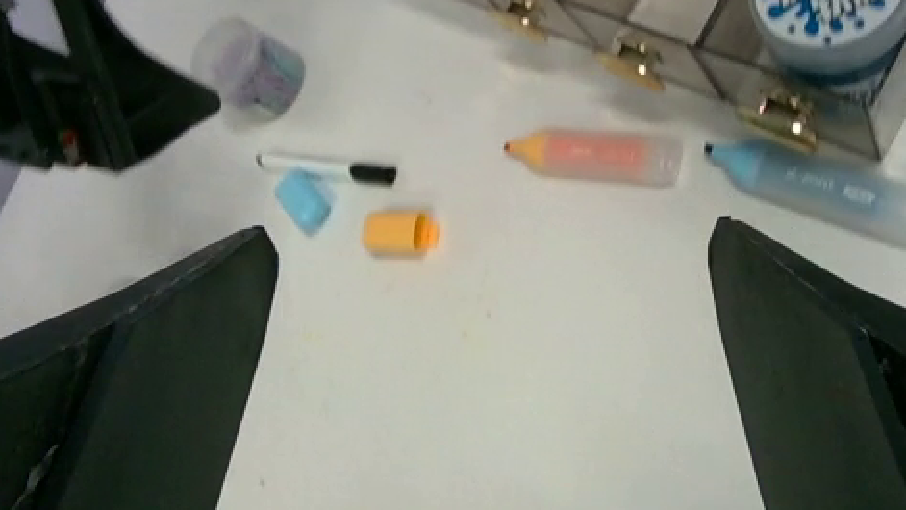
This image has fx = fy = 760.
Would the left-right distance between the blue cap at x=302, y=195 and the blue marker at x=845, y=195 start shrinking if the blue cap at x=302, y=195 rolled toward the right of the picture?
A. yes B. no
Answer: A. yes
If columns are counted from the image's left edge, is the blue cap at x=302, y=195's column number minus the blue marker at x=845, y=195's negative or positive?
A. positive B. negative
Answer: B. negative
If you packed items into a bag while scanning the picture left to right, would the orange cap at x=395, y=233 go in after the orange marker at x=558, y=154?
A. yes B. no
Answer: B. no
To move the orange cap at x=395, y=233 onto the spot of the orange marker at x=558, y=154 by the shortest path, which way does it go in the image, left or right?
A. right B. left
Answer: A. right
